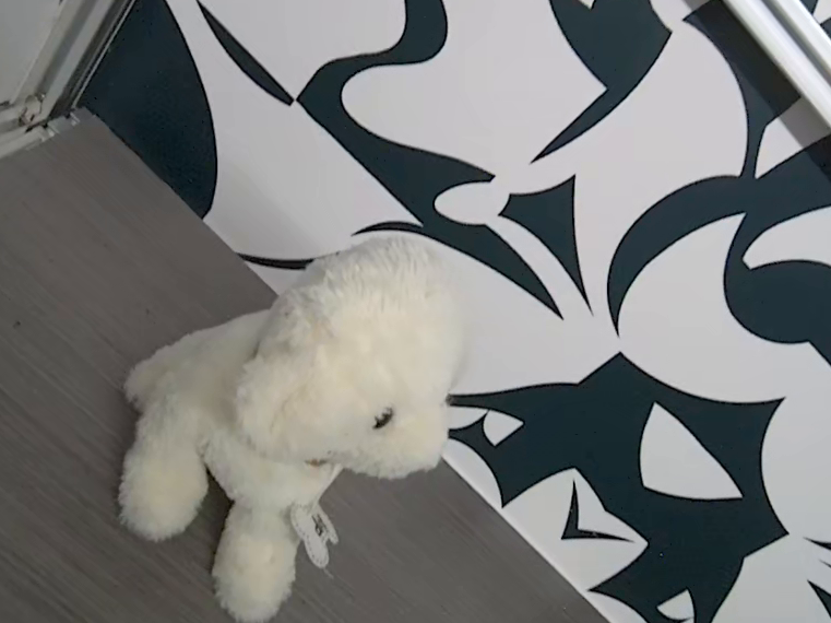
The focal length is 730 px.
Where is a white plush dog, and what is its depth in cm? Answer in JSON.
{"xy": [305, 409], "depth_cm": 32.4}
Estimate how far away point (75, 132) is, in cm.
58.5
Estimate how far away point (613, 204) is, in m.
0.574
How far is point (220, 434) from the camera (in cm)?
38.9
